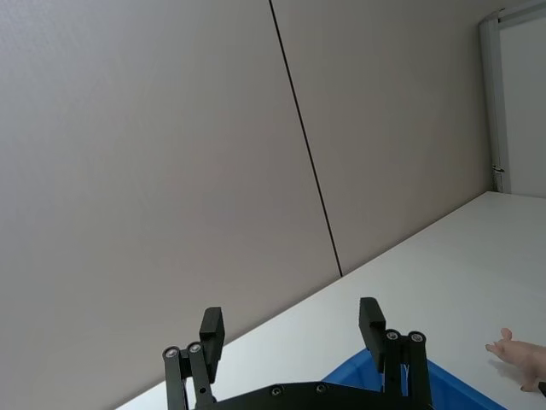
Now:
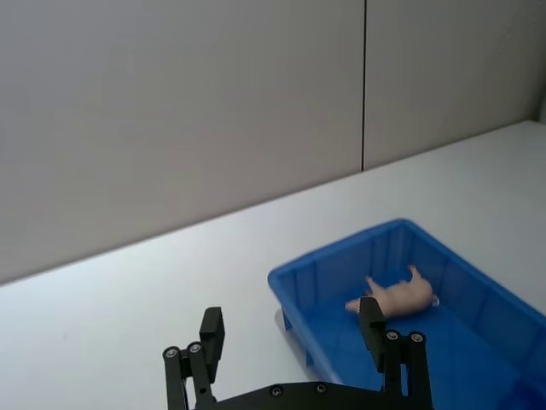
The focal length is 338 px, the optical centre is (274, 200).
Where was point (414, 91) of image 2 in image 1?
[371, 190]
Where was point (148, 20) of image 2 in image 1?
[96, 184]
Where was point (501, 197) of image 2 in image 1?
[486, 281]
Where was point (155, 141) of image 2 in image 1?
[117, 296]
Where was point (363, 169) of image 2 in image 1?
[342, 274]
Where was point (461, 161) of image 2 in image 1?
[437, 245]
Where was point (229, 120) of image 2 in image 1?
[193, 257]
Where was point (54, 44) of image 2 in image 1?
[2, 227]
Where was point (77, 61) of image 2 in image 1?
[27, 237]
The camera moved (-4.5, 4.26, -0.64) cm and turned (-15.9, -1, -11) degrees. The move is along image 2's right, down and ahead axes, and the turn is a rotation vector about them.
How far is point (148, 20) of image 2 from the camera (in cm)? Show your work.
Same point in image 1: (96, 184)
Lens distortion: small
With the camera's turn undone = (96, 184) rotated by (15.9, 1, 11) degrees = (108, 51)
Parallax in x = 108 - 148 = -40 px
Pixels from centre = 108 - 274 = -166 px
Depth = (focal length * move right - pixels from centre * move ahead) / parallax = (338 * (-4.5) - (-166) * (-0.64)) / (-40) = (-1521 - 106.24) / (-40) = -1627.24 / (-40) = 40.7 cm
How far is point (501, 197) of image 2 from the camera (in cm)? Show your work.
Same point in image 1: (486, 281)
Lens distortion: small
With the camera's turn undone = (486, 281) rotated by (15.9, 1, 11) degrees = (475, 225)
Parallax in y = 225 - 197 = 28 px
Pixels from centre = 225 - 200 = 25 px
Depth = (focal length * move down - pixels from centre * move ahead) / parallax = (338 * 4.26 - 25 * (-0.64)) / 28 = (1439.88 - (-16)) / 28 = 1455.88 / 28 = 52.0 cm
